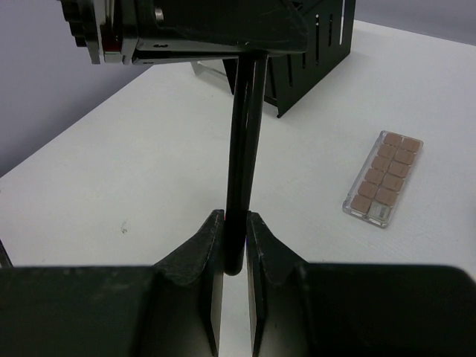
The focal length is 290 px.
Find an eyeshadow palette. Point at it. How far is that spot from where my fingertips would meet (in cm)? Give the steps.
Where the fingertips would meet: at (235, 218), depth ≈ 14.9 cm
Eyeshadow palette: at (374, 195), depth ≈ 33.1 cm
Forward = object depth - fingertip depth = 33.1 - 14.9 = 18.2 cm
Right of the fingertips ≈ 15.8 cm
Down from the fingertips ≈ 0.0 cm
Distance = √(forward² + right² + down²) = √(18.2² + 15.8² + 0.0²) = 24.1 cm
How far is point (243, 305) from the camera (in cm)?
30.4
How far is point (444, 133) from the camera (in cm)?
37.0
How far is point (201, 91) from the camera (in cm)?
52.8
